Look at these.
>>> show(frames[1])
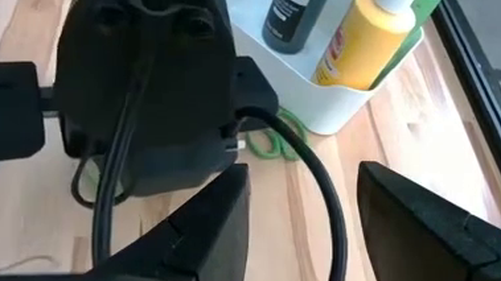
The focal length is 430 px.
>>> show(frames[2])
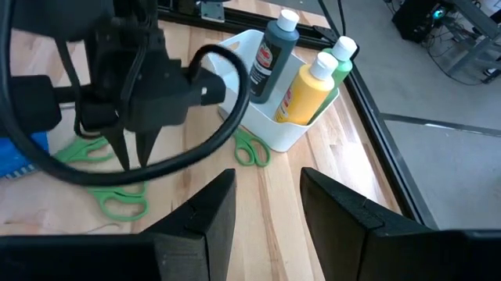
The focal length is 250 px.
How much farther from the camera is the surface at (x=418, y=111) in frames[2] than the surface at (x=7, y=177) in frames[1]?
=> 193.2 centimetres
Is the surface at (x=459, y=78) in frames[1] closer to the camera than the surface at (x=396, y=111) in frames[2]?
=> yep
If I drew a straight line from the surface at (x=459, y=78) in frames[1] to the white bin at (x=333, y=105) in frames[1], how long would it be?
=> 23.8 centimetres
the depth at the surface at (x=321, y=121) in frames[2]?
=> 48.8 centimetres
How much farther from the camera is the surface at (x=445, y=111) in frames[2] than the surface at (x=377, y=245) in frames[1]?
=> 230.4 centimetres
